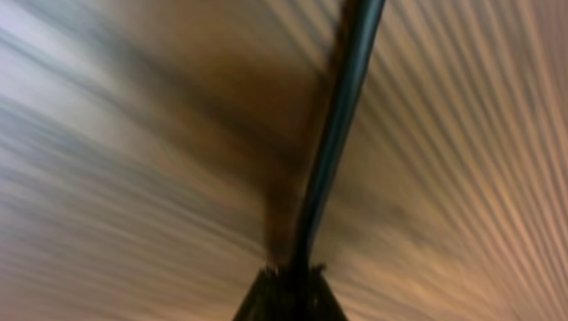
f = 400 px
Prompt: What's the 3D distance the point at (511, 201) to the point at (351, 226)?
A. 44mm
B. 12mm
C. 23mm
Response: A.

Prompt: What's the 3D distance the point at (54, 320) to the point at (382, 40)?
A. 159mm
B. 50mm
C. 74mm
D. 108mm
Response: D.

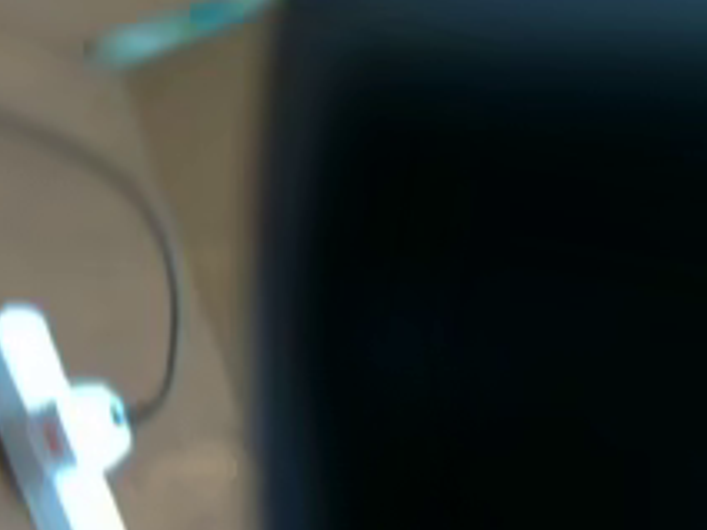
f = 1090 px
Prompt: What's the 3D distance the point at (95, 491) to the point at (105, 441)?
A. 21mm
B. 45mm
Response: B.

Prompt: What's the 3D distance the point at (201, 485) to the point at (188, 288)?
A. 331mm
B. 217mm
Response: B.

